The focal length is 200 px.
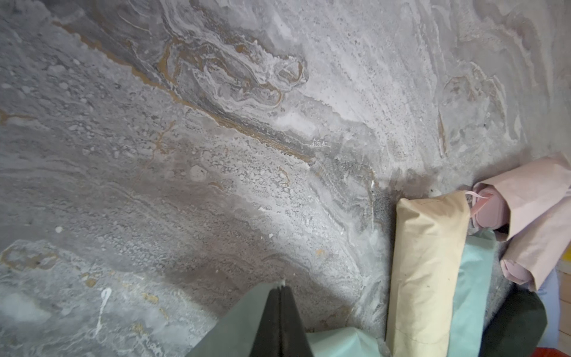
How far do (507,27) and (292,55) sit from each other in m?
0.316

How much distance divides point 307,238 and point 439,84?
0.213 m

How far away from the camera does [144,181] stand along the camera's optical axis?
0.400 ft

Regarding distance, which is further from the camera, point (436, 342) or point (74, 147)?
point (436, 342)

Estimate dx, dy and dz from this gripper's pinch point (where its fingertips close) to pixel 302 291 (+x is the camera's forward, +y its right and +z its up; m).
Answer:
(0.082, 0.020, -0.040)

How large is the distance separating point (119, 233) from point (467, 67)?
0.368 metres

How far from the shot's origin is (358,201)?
19.0 centimetres

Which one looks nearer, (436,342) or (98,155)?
(98,155)

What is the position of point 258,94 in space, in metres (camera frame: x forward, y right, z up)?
(0.142, -0.016, 0.059)

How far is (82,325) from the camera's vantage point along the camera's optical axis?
0.388 ft

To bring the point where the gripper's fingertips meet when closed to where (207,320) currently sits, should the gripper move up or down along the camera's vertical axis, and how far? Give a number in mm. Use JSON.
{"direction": "down", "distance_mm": 44}

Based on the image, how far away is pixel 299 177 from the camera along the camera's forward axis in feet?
0.534

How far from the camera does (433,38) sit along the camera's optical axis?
20.5cm

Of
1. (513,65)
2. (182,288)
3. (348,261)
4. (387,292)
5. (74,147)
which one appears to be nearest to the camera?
(74,147)

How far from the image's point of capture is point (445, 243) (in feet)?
0.584

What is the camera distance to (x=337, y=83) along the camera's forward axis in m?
0.166

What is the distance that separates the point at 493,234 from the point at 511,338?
0.684ft

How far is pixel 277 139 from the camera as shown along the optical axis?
0.152m

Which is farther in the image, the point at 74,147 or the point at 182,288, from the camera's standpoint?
the point at 182,288

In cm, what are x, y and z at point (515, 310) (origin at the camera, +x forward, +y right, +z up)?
(32.8, 38.9, -19.7)

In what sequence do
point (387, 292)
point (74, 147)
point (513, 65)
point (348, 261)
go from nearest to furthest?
point (74, 147) < point (348, 261) < point (387, 292) < point (513, 65)

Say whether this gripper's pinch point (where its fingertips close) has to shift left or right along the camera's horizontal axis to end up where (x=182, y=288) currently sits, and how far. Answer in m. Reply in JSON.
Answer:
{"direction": "left", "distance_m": 0.067}

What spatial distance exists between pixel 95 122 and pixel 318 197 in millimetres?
154

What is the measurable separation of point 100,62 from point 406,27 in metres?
0.243

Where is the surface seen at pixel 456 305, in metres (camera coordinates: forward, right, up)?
(0.220, 0.195, -0.126)

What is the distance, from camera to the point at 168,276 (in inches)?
5.25

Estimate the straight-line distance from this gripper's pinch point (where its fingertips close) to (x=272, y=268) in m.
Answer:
0.070
